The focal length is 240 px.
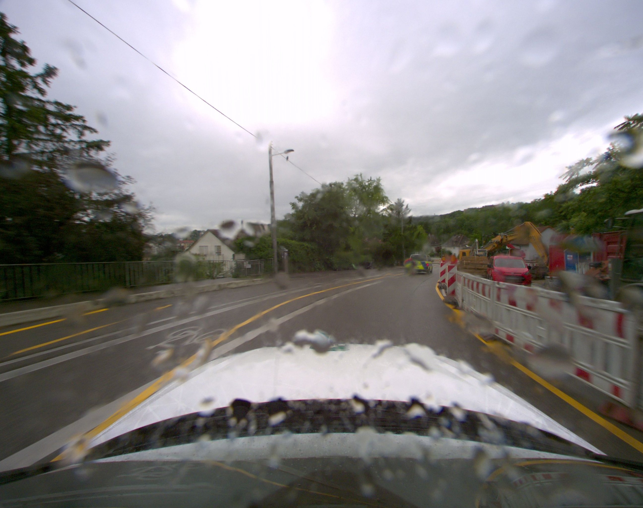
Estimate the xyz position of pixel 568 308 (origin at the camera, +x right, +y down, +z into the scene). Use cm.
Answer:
(303, 69, 300)

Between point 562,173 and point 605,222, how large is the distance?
570 cm

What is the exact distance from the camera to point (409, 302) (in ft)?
25.7

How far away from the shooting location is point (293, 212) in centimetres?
2521

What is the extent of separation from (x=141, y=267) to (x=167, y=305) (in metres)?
4.29

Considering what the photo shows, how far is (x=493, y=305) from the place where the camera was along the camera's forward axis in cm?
447

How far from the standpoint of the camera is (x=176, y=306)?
21.9 ft

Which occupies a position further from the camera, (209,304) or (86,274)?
(86,274)

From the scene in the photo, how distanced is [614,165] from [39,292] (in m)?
20.8

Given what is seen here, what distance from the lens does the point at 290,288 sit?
1057cm

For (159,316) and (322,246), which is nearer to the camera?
(159,316)

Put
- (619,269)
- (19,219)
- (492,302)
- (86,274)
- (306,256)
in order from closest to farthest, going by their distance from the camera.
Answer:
1. (492,302)
2. (619,269)
3. (19,219)
4. (86,274)
5. (306,256)

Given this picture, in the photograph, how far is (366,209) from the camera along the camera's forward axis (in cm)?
3737

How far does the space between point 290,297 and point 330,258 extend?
15247mm

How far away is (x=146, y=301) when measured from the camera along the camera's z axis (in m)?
7.07

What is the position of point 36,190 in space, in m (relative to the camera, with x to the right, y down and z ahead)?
(-8.79, -1.86, 7.30)

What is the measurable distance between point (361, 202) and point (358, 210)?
3939 millimetres

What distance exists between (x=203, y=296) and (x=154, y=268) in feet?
11.4

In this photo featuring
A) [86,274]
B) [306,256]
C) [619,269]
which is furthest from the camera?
[306,256]

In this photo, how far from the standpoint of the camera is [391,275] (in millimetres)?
19487

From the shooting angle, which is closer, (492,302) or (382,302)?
(492,302)

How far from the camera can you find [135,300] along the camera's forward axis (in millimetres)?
6906

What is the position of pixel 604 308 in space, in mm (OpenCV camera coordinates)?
(2951, 579, 2544)
